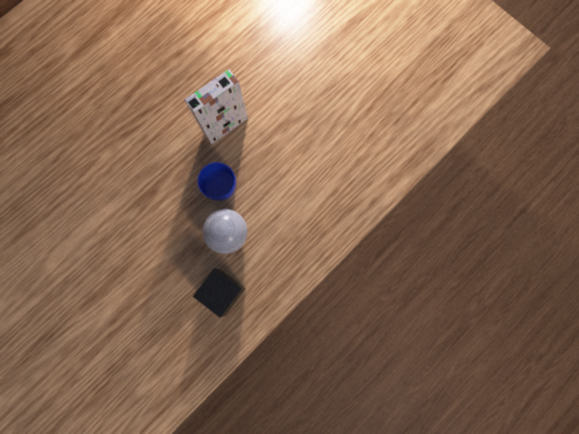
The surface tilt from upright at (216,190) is 90°.
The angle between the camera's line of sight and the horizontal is 80°.
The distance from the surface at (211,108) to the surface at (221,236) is 7 in.
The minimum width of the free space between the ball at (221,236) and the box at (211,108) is 5 in.
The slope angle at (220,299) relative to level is 0°.
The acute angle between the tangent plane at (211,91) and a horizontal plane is 0°.
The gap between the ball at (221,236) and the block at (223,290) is 1 in.
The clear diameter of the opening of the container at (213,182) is 2 in.
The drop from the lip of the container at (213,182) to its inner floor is 1 in.
